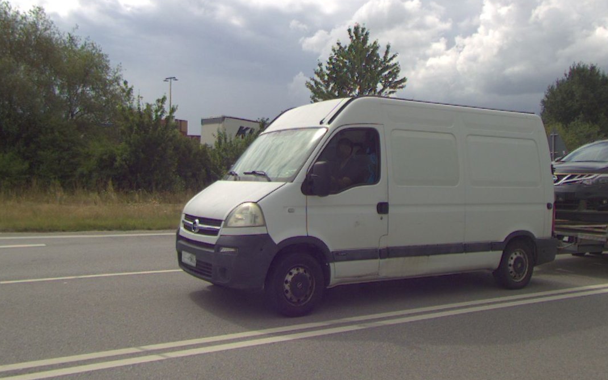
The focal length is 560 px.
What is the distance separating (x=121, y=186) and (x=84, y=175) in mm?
1988

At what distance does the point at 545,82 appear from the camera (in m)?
59.0

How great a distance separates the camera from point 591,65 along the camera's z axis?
59.0 metres

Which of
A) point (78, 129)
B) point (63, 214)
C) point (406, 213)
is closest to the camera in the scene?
point (406, 213)

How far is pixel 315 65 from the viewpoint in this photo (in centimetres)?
3039

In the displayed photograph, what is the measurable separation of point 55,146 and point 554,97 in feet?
163

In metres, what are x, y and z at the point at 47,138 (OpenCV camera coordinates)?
(-12.61, -2.42, 26.44)

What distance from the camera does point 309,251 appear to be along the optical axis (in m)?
6.24

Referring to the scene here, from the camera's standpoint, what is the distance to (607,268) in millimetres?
9669

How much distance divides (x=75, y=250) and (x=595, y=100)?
190ft

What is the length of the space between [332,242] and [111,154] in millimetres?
23080

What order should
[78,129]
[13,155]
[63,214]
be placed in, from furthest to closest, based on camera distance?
[78,129]
[13,155]
[63,214]

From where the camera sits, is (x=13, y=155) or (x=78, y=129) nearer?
(x=13, y=155)

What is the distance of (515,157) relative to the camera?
7944mm

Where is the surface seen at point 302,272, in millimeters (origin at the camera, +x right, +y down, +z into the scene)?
(-25, 876, 6254)

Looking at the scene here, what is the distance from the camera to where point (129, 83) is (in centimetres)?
2676

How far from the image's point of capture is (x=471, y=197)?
7415 mm

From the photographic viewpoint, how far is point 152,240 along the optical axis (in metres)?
11.1

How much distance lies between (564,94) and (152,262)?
58.1 meters

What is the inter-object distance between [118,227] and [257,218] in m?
7.66

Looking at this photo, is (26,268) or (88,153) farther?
(88,153)

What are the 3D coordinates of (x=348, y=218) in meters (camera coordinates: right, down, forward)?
(0.49, 0.31, 6.34)

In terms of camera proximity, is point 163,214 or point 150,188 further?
point 150,188
